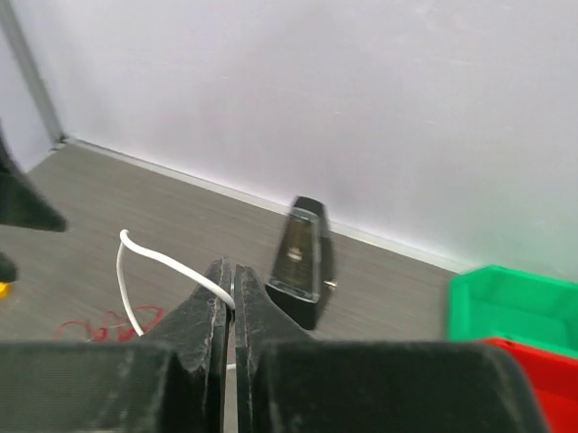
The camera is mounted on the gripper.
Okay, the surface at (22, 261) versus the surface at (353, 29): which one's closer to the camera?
The surface at (353, 29)
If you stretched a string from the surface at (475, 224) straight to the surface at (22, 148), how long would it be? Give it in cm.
Roughly 94.9 cm
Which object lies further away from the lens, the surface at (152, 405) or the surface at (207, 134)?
The surface at (207, 134)
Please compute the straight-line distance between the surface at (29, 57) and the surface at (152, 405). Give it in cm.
Roughly 104.2 cm
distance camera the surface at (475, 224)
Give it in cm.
Roughly 69.7 cm
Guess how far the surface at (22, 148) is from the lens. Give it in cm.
Roughly 92.1 cm
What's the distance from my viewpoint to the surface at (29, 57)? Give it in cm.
Roughly 85.1 cm
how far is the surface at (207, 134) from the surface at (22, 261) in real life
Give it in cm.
Roughly 41.0 cm
